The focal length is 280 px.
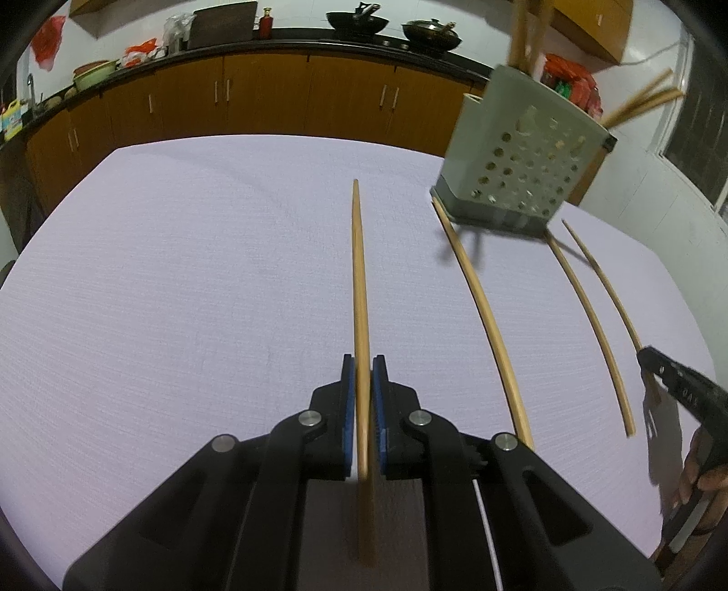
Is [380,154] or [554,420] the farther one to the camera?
[380,154]

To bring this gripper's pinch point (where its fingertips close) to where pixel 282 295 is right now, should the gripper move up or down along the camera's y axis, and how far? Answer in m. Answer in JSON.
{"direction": "up", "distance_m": 0.036}

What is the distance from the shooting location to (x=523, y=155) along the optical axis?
0.180m

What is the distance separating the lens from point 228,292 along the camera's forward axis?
14.8 cm

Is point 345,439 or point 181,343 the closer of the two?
point 345,439

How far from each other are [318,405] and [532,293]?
190 millimetres

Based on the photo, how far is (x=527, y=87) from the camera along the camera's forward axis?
128 mm

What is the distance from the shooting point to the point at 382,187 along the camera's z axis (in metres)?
0.248

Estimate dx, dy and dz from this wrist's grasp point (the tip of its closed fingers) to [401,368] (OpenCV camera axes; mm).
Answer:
(20, 1, 8)

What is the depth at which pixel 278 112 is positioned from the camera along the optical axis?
3.415 feet

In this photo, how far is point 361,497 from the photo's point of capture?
0.094m

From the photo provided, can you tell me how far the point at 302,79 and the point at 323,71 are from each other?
0.325 feet

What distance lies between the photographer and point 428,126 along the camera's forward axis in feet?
3.831

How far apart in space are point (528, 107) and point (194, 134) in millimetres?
1468

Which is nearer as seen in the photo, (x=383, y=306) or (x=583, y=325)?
(x=383, y=306)

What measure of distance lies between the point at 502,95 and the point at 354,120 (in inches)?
47.60

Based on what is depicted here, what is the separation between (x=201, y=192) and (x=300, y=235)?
11.1 cm

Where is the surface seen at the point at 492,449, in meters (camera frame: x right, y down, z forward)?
(0.036, 0.042, 0.063)

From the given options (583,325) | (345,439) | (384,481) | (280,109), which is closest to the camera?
(345,439)

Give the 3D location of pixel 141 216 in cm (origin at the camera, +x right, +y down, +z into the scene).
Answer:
(-18.9, -6.9, 17.5)

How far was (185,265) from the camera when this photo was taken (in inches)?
6.02

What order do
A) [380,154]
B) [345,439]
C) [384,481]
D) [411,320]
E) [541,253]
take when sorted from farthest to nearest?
[380,154]
[541,253]
[411,320]
[384,481]
[345,439]

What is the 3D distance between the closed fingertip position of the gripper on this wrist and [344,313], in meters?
0.035

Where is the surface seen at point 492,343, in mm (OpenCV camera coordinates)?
(80, 28, 157)

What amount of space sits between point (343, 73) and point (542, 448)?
1350mm

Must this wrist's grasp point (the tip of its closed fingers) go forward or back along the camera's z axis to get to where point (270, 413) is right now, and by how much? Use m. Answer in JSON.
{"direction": "back", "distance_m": 0.018}

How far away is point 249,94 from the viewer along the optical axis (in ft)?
3.084
